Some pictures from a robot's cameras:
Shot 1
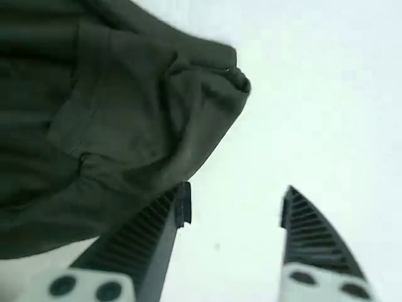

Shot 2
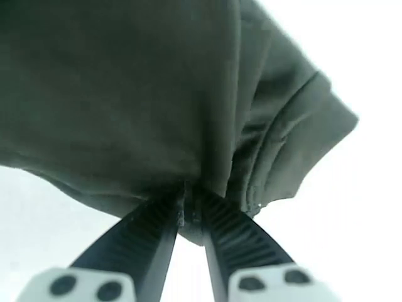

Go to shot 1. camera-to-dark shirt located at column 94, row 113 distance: 198 mm
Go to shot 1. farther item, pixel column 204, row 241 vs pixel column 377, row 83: Pixel column 204, row 241
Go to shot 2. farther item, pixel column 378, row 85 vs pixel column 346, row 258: Pixel column 346, row 258
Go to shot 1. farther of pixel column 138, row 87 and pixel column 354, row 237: Pixel column 354, row 237
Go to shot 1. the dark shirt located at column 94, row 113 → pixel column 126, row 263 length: 140 mm
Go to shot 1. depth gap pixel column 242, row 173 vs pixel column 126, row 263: 136 mm
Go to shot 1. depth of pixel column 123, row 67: 192 mm
